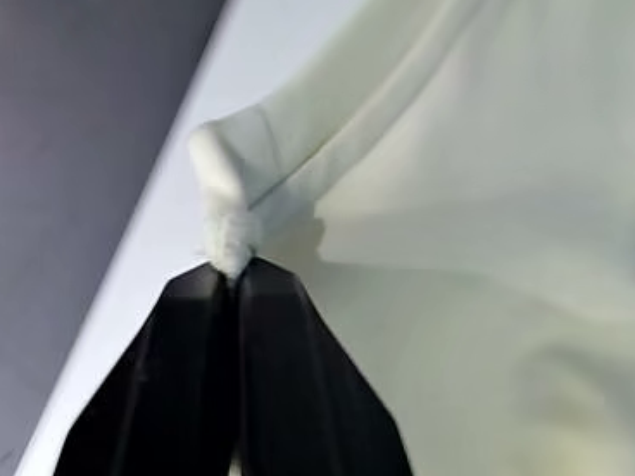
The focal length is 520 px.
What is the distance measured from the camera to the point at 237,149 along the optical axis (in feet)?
0.302

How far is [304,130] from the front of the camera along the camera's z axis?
0.107 m

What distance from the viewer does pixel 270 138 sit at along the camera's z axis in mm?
98

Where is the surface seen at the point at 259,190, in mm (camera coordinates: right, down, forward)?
(-11, -8, 94)

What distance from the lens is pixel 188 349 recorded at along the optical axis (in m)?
0.066

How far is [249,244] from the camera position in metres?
0.084

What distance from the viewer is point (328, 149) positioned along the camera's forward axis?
10.1 centimetres

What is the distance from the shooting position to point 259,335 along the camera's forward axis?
0.226 ft

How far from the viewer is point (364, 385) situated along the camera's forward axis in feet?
0.218

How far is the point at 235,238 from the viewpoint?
0.275ft
